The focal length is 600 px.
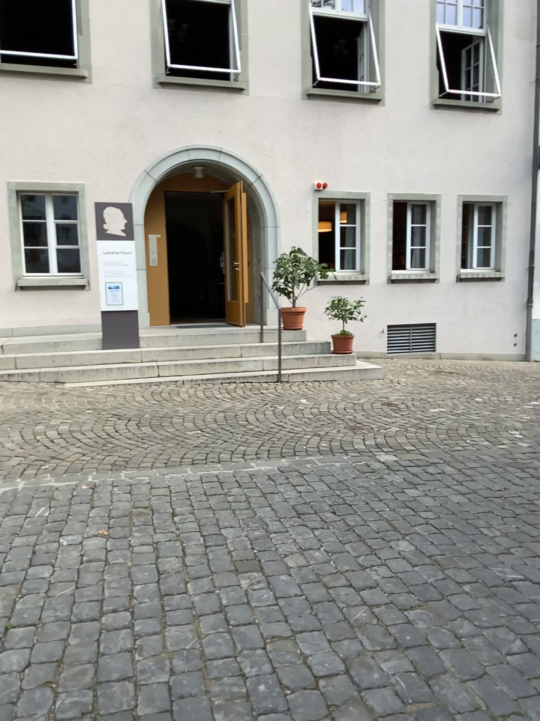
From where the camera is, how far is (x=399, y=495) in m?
4.03

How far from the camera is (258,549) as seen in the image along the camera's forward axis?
10.3 ft

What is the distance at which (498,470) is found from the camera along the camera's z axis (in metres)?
4.63

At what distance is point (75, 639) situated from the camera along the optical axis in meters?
2.30

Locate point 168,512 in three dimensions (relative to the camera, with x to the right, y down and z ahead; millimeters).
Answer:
(-624, 939, 3635)

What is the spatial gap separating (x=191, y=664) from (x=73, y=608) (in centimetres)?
66

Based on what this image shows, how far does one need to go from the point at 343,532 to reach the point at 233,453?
1.78m

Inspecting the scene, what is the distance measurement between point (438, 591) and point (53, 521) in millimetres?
2172

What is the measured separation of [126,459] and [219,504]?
1229mm

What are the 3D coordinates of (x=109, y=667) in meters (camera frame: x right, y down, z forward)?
(-0.58, 1.11, 2.14)

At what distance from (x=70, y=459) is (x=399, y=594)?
2.94 metres

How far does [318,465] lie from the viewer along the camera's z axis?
187 inches

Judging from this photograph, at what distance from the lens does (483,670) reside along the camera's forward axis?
2.15 meters

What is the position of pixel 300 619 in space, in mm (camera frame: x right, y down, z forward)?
(123, 1073, 2453)

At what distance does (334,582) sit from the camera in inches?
109

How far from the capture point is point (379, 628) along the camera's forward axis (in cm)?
240

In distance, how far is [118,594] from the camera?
8.63ft
